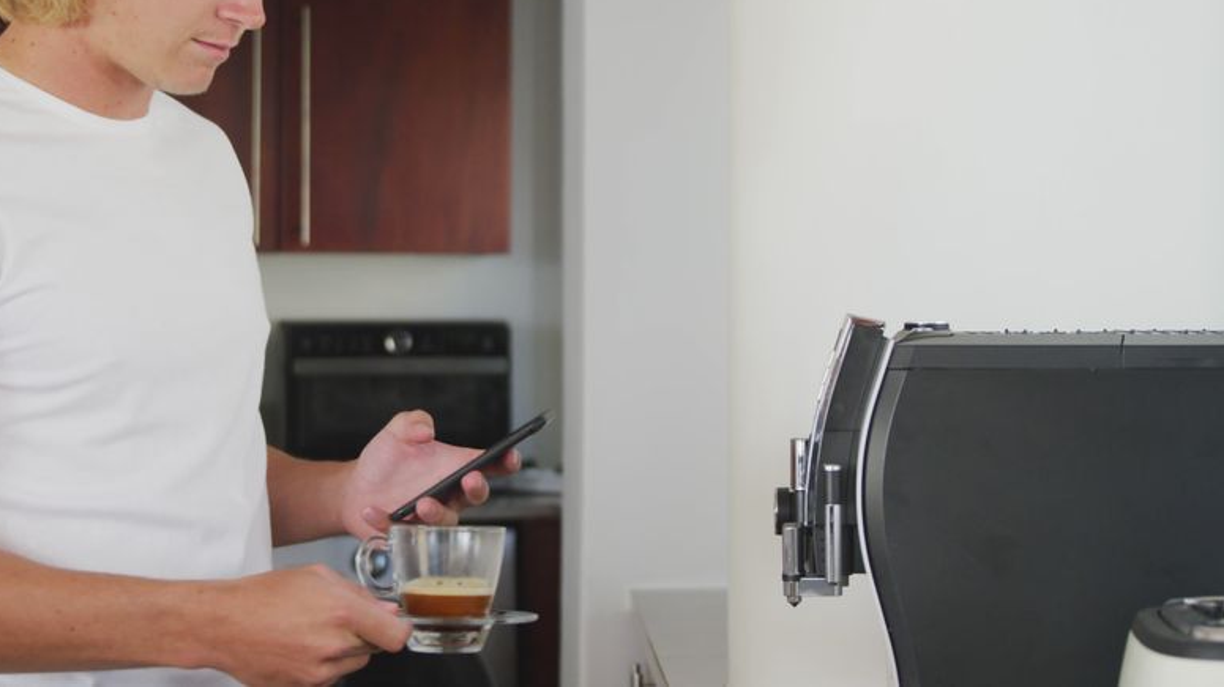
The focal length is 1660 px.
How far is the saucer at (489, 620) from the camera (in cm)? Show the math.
Edge pixels: (405, 619), (539, 618)
True size ≈ 10.3 cm
Size in pixels = √((539 - 405)² + (619 - 618)²) = 134 px
Distance from the camera = focal length · true size / size in pixels = 1660 · 10.3 / 134 = 127.6 cm
